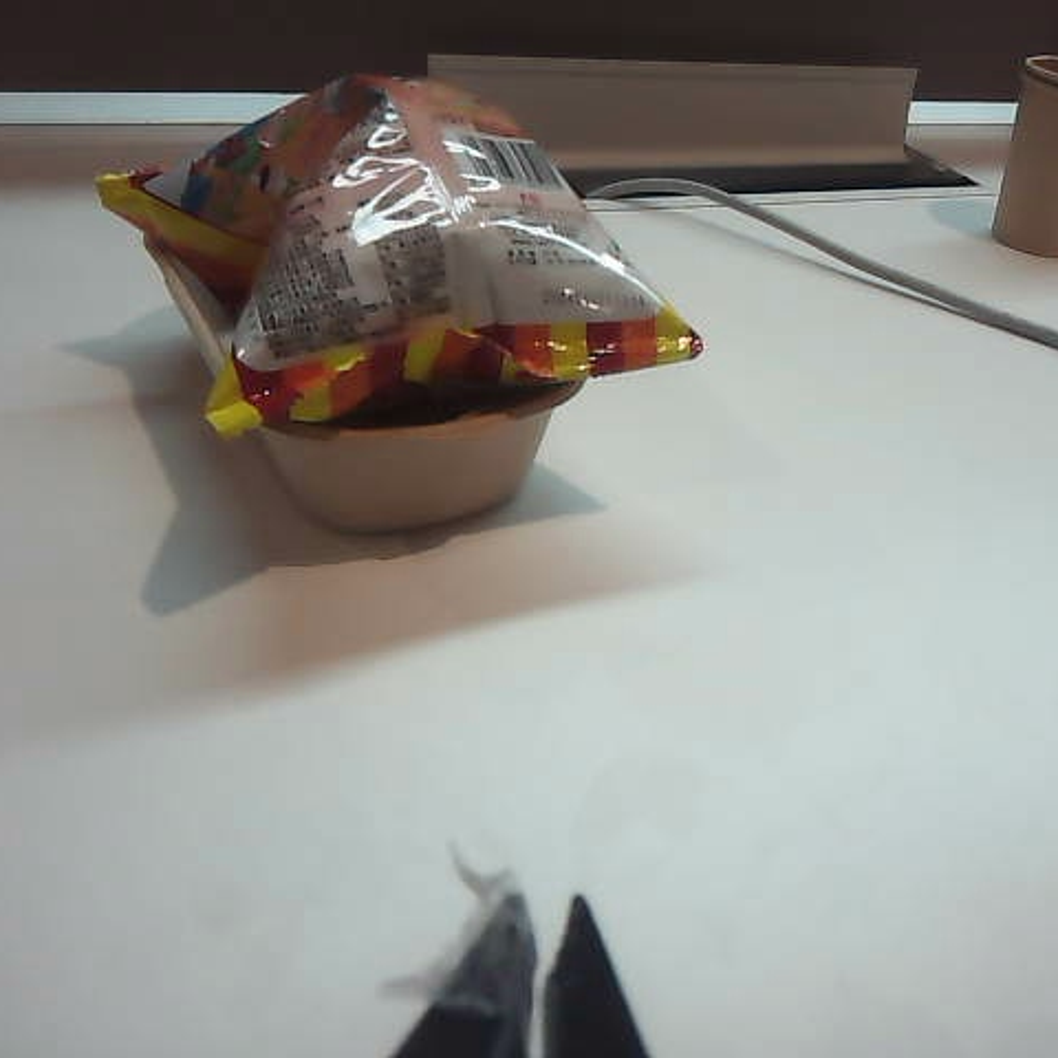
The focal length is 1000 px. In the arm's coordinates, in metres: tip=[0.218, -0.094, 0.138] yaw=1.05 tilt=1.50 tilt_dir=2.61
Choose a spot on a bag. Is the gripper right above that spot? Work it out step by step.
Bag: pixel (406, 245)
Spot straight below the gripper: below the picture
Offset right in the picture ~ -0.056 m
Offset up in the picture ~ 0.211 m
Picture right, in the arm's axes = (cos(yaw), sin(yaw)) = (cos(1.05), sin(1.05)) = (0.498, 0.867)
Picture up, in the arm's axes = (-sin(yaw), cos(yaw)) = (-0.867, 0.498)
Move = offset right * picture right + offset up * picture up = -0.056 * (0.498, 0.867) + 0.211 * (-0.867, 0.498) = (-0.211, 0.057) m
New position = tip + move = (0.218, -0.094) + (-0.211, 0.057) = (0.007, -0.037) m
Length of the move = sqrt((-0.211)**2 + 0.057**2) = 0.219 m
Lined up (within 0.02 m)? 0.219 >= 0.02, so no
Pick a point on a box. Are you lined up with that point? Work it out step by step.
Box: pixel (406, 461)
Spot straight below the gripper: below the picture
Offset right in the picture ~ -0.056 m
Offset up in the picture ~ 0.201 m
Picture right, in the arm's axes = (cos(yaw), sin(yaw)) = (cos(1.05), sin(1.05)) = (0.498, 0.867)
Picture up, in the arm's axes = (-sin(yaw), cos(yaw)) = (-0.867, 0.498)
Move = offset right * picture right + offset up * picture up = -0.056 * (0.498, 0.867) + 0.201 * (-0.867, 0.498) = (-0.202, 0.052) m
New position = tip + move = (0.218, -0.094) + (-0.202, 0.052) = (0.016, -0.042) m
Length of the move = sqrt((-0.202)**2 + 0.052**2) = 0.209 m
Lined up (within 0.02 m)? 0.209 >= 0.02, so no
